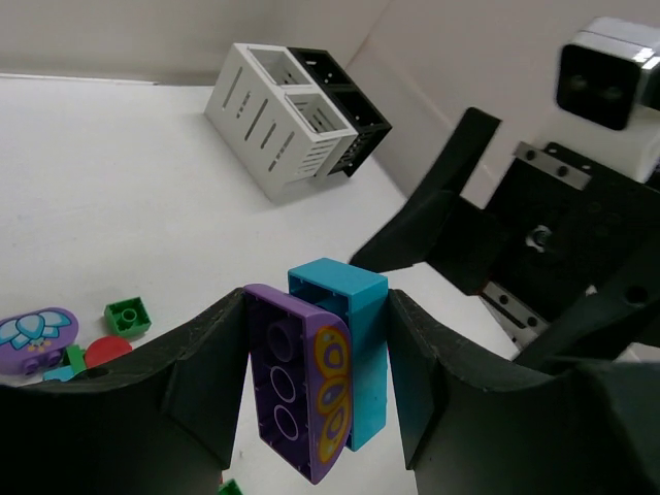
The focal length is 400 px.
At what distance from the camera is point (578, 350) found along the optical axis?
0.17m

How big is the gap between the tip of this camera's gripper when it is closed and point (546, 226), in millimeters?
152

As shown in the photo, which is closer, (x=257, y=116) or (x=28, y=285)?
(x=28, y=285)

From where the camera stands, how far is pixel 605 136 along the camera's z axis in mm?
204

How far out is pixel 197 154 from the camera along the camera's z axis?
1.910 feet

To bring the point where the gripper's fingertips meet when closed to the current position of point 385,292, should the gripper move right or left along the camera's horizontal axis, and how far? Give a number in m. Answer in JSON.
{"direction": "right", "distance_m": 0.024}

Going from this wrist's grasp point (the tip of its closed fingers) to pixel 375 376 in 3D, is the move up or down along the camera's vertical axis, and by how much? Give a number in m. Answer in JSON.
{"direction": "down", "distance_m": 0.028}

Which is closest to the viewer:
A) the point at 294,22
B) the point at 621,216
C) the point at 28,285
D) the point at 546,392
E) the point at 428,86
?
the point at 546,392

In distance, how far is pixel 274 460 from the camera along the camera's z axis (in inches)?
15.98

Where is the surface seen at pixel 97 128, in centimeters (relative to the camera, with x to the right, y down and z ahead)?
(-30.1, -16.0, 51.1)

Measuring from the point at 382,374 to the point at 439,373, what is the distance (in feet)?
0.24

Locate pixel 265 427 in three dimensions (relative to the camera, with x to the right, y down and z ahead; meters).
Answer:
(-0.024, 0.063, 0.144)

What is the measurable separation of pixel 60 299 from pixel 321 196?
0.42 meters

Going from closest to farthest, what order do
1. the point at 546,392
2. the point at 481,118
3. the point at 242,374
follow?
the point at 546,392 < the point at 242,374 < the point at 481,118

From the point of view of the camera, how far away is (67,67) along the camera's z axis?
0.55 meters

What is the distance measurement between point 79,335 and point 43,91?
1.085ft

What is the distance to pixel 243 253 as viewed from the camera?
1.740ft

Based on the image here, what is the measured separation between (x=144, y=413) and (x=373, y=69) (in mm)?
929

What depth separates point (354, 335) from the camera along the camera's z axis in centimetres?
13.0

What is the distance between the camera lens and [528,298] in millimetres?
238

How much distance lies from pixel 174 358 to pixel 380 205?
709 millimetres

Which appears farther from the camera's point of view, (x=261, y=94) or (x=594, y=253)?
(x=261, y=94)

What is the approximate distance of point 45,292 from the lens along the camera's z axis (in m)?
0.38

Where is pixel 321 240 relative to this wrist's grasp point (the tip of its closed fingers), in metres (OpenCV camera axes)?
(-0.012, -0.036, 0.478)

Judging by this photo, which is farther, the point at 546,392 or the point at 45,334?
the point at 45,334

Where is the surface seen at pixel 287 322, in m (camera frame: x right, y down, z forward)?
(-0.014, 0.021, 0.124)

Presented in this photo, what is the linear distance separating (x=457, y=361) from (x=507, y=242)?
17.6 cm
